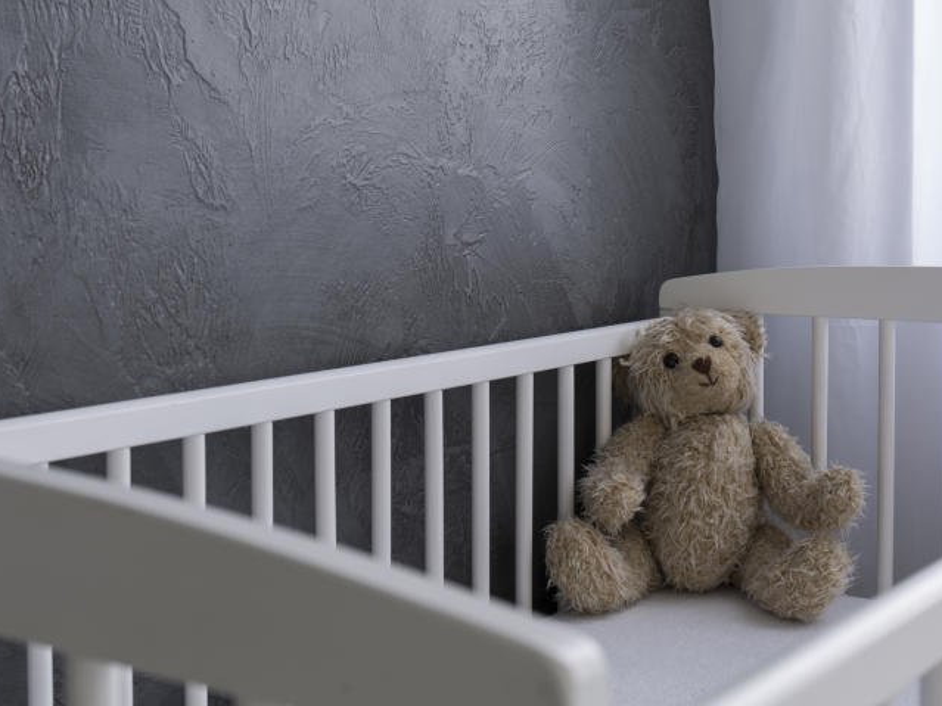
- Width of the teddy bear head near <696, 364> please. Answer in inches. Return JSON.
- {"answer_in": 5.5}
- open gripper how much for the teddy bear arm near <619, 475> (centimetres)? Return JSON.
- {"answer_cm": 5.8}
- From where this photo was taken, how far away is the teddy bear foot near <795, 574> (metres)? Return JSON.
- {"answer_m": 1.940}
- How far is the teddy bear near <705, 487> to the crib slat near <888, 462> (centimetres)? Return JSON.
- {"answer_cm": 21.0}
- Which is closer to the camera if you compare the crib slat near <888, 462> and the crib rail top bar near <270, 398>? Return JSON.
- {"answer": "crib rail top bar"}
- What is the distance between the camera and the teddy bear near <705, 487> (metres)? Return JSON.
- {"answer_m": 1.984}
